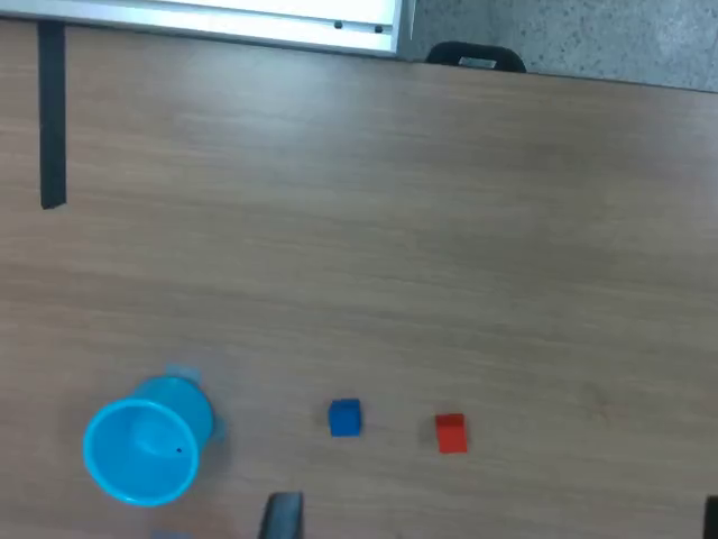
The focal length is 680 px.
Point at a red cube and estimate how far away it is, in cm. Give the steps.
Position in the image: (450, 426)
Opposite edges: (449, 415), (453, 453)
Span in pixels = √((453 − 449)² + (453 − 415)²) = 38 px
Physical span ≈ 3.3 cm
Distance from the camera = focal length × physical span ÷ span in pixels = 680 × 3.3 ÷ 38 = 59.1 cm
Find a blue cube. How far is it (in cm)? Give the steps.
Position in the image: (344, 410)
Opposite edges: (345, 399), (345, 436)
Span in pixels = 436 − 399 = 37 px
Physical span ≈ 3.3 cm
Distance from the camera = focal length × physical span ÷ span in pixels = 680 × 3.3 ÷ 37 = 60.6 cm
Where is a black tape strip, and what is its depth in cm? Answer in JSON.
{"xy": [51, 30], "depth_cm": 57.3}
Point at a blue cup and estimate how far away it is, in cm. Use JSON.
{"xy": [146, 440], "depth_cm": 65.9}
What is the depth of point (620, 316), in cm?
59.7
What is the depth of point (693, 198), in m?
0.568
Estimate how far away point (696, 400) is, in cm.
61.0
